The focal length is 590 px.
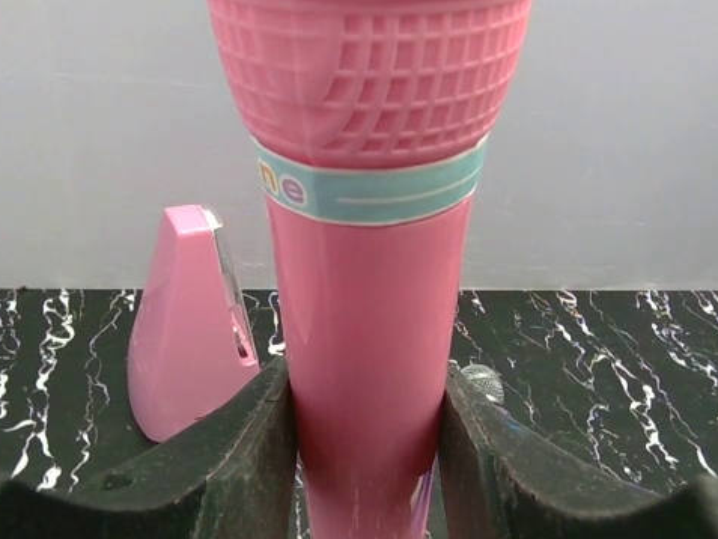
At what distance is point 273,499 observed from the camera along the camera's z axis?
0.324 ft

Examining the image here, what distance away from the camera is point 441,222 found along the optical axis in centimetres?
9.6

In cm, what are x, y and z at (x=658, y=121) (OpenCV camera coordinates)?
(34.4, -17.0, 67.3)

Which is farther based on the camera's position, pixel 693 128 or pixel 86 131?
pixel 693 128

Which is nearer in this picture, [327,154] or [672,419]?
[327,154]

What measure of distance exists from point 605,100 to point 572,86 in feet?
0.155

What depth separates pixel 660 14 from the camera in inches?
23.55

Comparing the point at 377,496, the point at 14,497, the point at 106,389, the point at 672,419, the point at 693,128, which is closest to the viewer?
the point at 14,497

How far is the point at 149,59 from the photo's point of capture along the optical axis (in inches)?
21.19

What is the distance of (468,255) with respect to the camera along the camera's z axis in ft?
2.413

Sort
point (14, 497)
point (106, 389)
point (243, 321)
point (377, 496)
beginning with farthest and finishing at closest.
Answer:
point (106, 389) > point (243, 321) > point (377, 496) > point (14, 497)

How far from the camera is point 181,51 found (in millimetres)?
540

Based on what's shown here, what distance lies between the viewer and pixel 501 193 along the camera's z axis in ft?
2.265

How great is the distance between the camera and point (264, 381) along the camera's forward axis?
0.406 feet

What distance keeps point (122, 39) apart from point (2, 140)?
15.1 centimetres

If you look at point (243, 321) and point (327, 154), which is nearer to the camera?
point (327, 154)

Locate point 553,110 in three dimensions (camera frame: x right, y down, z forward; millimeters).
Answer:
(210, -171, 640)

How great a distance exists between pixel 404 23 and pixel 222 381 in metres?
0.470

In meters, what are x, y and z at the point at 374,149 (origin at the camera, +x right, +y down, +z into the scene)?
(0.002, -0.017, 0.083)

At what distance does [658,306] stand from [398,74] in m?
0.829

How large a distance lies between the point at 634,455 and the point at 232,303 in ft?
1.387

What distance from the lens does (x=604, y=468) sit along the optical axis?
0.555m

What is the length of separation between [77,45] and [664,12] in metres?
0.561
